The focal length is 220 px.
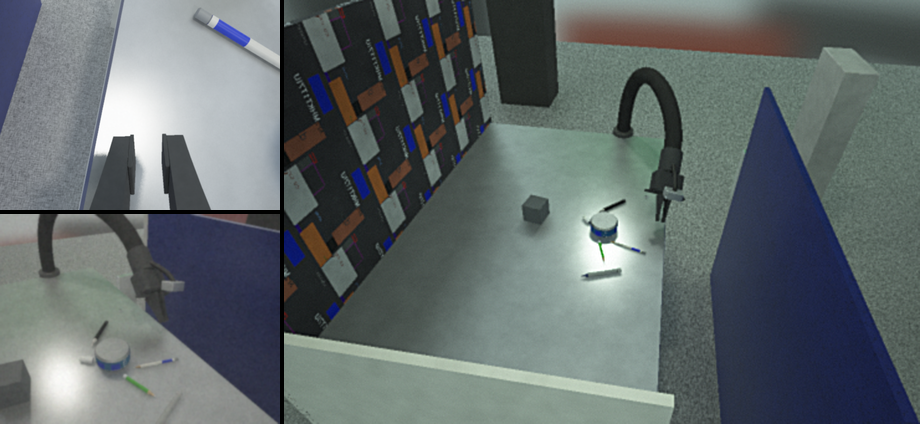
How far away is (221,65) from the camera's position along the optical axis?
0.505 ft

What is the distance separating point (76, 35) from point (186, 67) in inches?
37.17

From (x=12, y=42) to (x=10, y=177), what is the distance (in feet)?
1.57

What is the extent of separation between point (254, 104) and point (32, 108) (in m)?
0.88

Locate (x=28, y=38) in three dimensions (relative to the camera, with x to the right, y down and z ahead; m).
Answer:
(-0.459, -0.273, 0.909)

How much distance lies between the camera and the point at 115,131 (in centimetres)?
12.6

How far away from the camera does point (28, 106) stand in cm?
87.4

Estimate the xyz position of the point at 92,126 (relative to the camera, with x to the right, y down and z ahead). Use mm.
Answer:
(-199, 87, 916)

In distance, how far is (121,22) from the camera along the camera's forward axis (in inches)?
5.61

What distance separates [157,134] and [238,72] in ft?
0.26

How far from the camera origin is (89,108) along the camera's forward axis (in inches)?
36.59

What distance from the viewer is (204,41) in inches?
6.11

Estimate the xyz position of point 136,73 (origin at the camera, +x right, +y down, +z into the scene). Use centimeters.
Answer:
(-0.2, -2.0, 13.7)

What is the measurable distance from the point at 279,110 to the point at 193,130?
2.86 inches

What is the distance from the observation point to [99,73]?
38.35 inches

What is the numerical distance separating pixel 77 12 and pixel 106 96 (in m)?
1.02

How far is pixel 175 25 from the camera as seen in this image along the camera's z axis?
5.99 inches

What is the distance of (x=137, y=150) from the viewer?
12.6 cm
